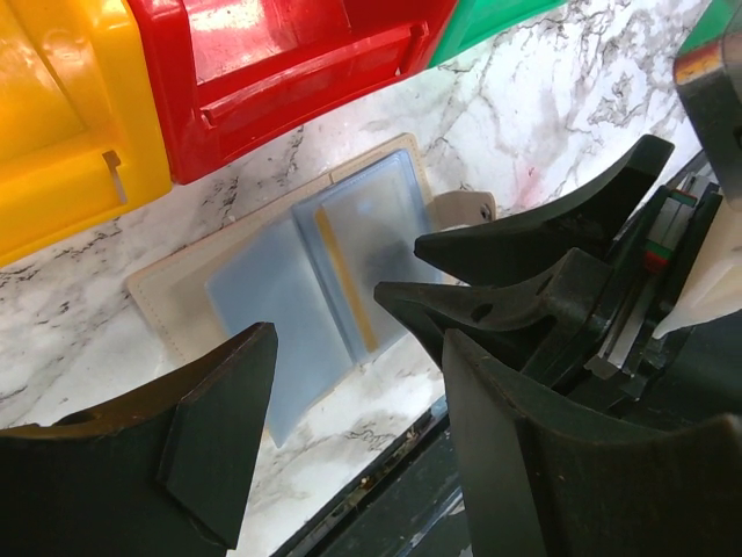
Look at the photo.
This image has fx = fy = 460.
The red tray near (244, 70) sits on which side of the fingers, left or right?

Left.

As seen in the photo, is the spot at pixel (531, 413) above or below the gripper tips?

Below.

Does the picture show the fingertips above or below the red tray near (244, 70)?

Below.

